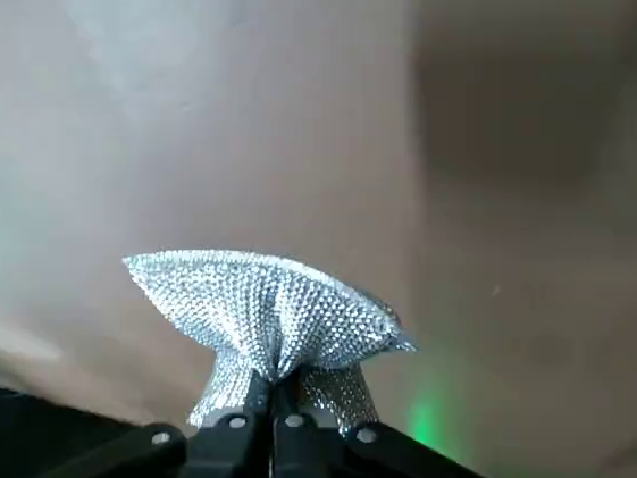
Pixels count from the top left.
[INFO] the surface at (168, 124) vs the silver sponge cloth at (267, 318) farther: surface at (168, 124)
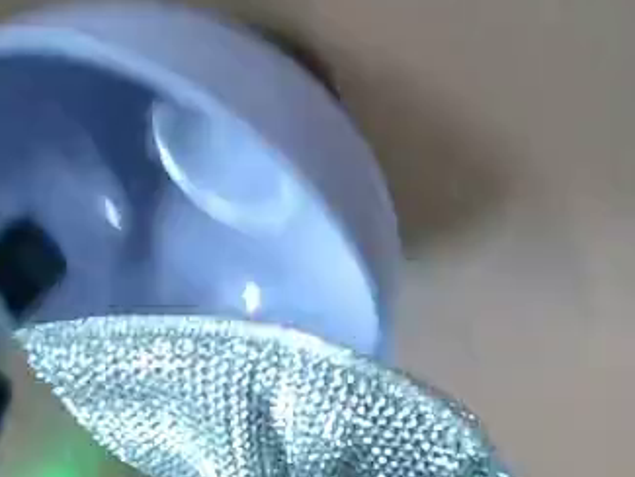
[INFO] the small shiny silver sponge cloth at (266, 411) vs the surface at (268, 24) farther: surface at (268, 24)
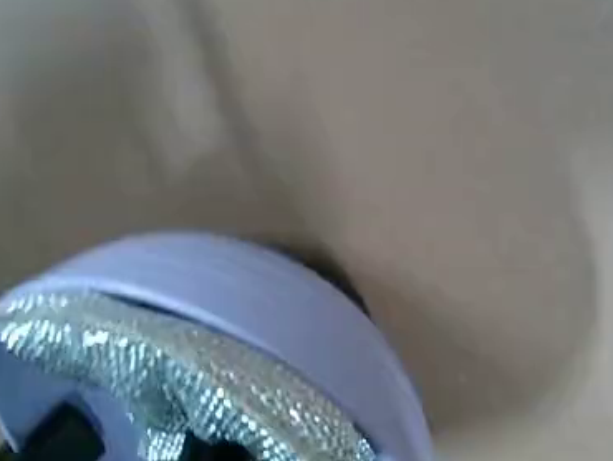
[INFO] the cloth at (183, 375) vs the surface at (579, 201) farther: surface at (579, 201)
